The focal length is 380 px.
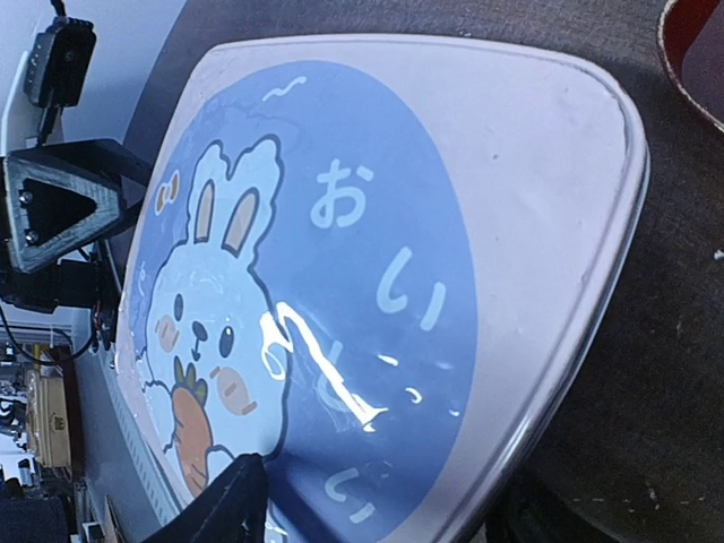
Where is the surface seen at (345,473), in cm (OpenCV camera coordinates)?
(-0.5, 4.7, 7.9)

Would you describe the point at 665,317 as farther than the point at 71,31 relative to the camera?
No

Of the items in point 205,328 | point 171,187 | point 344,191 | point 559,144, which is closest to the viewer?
point 559,144

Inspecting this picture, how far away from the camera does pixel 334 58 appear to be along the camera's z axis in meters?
0.098

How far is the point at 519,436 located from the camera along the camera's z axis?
6.3cm

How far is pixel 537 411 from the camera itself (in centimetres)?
6.2

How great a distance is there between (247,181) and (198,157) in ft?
0.119

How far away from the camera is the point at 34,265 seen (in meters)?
0.150

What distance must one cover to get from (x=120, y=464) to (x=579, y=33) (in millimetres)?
568

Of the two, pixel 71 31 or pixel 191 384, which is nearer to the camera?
pixel 191 384

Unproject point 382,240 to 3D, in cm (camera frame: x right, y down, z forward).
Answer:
(0.3, -0.6, 8.3)

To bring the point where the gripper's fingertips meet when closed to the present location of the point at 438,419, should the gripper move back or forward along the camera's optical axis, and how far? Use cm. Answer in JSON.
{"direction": "back", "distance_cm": 2.1}

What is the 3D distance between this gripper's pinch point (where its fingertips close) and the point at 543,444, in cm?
5.8

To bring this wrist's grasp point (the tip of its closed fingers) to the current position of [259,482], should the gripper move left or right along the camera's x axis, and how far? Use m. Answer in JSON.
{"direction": "left", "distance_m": 0.030}

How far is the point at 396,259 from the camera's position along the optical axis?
0.080m

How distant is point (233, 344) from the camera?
10.4 cm

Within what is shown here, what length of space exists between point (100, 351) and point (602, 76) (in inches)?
22.84

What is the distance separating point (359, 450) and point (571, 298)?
5.4cm

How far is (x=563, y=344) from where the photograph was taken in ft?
0.201

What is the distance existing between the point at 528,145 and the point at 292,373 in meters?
0.074

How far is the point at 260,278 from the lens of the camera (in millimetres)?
99

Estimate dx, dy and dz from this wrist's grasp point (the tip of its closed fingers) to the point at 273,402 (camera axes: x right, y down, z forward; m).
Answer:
(-0.026, -0.020, 0.000)

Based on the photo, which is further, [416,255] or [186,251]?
[186,251]

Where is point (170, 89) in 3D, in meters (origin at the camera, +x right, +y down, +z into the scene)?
(-0.231, -0.209, 0.375)

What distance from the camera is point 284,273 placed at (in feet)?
0.311

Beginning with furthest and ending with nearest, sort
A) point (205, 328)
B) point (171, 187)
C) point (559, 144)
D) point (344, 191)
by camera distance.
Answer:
point (171, 187)
point (205, 328)
point (344, 191)
point (559, 144)

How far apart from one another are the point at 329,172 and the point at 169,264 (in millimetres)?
81
